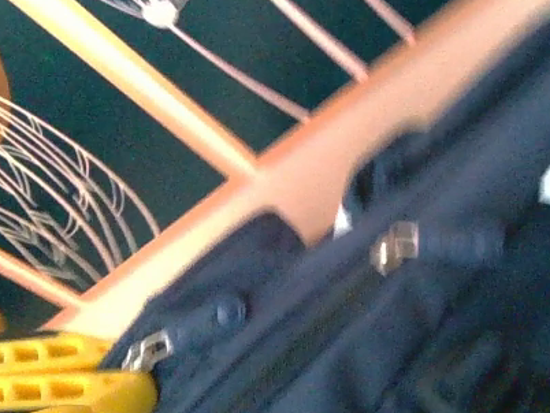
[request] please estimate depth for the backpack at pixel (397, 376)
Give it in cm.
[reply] 17.9 cm
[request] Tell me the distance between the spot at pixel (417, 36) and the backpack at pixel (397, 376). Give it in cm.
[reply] 37.6 cm
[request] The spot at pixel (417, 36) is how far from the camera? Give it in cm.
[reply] 47.9 cm
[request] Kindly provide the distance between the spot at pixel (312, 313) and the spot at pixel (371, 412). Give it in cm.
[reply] 3.9 cm
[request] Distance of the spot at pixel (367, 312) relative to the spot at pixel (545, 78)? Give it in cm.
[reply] 13.7 cm
